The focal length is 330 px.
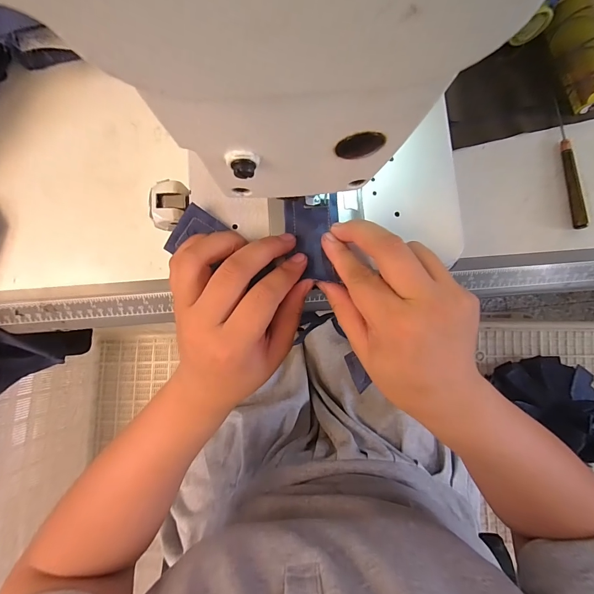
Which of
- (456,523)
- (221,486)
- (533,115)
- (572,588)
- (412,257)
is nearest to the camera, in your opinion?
(412,257)

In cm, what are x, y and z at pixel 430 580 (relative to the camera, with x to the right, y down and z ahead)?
(8.8, 18.2, 21.8)

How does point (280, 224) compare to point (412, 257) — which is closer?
point (412, 257)

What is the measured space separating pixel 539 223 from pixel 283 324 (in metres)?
0.300

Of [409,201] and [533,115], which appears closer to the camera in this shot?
[409,201]

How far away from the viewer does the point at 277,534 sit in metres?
0.268

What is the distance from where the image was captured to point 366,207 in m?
0.221

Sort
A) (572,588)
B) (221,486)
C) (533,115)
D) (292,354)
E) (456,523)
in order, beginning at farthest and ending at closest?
(292,354) > (221,486) > (456,523) > (533,115) > (572,588)

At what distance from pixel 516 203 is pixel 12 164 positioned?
0.517 m

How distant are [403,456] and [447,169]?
35.6 centimetres

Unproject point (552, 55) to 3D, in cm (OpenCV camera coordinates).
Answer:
(27.3, -25.7, 32.0)

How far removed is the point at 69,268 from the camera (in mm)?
343

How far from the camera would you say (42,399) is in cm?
92.7

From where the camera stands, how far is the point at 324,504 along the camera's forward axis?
32.0 cm

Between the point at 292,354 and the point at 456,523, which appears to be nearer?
the point at 456,523

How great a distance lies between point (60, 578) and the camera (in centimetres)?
25.5

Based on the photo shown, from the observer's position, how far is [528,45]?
32.3 cm

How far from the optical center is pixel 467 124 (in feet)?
1.073

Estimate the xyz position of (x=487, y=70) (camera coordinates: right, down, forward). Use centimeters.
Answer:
(20.2, -23.9, 32.2)

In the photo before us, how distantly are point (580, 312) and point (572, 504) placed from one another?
1.109 m

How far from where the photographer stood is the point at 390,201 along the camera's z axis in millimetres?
221

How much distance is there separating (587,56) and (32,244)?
582mm

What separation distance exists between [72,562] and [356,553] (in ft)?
0.673
